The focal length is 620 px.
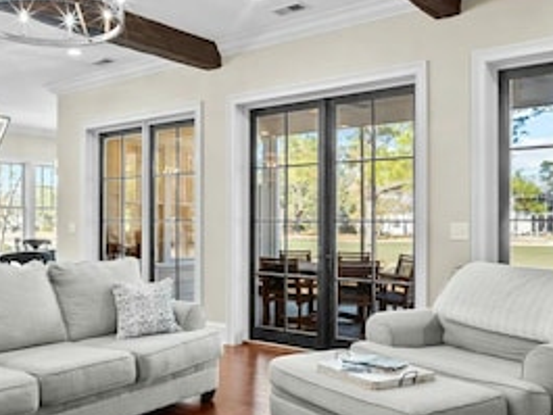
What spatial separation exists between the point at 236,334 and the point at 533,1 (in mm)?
3440

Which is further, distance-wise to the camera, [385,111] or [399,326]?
[385,111]

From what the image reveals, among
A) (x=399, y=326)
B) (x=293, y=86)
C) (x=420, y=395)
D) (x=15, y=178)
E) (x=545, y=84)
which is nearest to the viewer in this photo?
(x=420, y=395)

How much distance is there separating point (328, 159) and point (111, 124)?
2596 mm

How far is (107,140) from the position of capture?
690 cm

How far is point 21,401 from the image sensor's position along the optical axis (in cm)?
265

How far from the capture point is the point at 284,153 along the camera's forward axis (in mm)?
5632

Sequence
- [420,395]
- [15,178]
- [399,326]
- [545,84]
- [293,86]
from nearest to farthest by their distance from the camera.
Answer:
1. [420,395]
2. [399,326]
3. [545,84]
4. [293,86]
5. [15,178]

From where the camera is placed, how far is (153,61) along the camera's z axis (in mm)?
6121

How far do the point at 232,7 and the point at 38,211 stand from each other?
6.75 m

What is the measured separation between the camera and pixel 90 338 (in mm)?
3665

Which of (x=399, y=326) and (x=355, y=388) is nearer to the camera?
(x=355, y=388)

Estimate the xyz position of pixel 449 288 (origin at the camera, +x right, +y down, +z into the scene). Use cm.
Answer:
(100, 49, 395)

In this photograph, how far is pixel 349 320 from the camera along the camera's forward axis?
5291 mm

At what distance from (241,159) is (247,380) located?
2086mm

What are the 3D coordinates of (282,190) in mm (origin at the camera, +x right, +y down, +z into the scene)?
(20, -144, 5641)

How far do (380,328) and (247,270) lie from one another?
7.43 ft

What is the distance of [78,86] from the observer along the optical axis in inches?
270

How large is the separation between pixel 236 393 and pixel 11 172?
7191 mm

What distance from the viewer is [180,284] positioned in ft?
20.6

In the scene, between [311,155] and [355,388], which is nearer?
[355,388]

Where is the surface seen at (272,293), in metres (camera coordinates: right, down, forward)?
(-0.07, 0.78, 5.71)

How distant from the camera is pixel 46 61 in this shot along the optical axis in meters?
6.14
